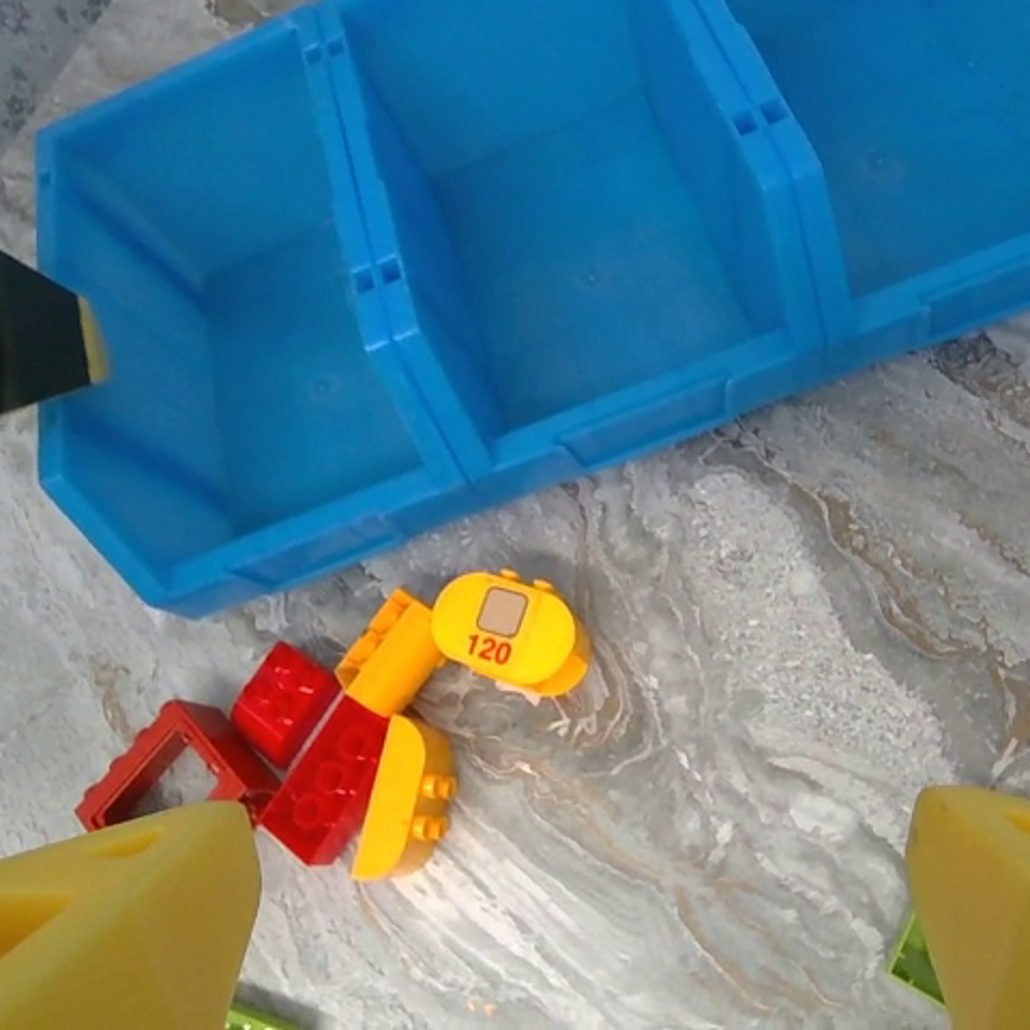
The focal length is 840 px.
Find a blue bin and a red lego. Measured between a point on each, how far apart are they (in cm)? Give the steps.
Blue bin: at (419, 262), depth ~ 34.6 cm
Red lego: at (280, 707), depth ~ 36.6 cm
Offset in the image plane ~ 19.9 cm
Depth offset = 36.6 - 34.6 = 2.0 cm
Total distance = sqrt(offset in the image plane**2 + depth offset**2) = sqrt(19.9**2 + 2.0**2) = 20.0 cm
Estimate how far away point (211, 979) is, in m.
0.084
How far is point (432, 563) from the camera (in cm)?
39.6
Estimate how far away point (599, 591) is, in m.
0.371
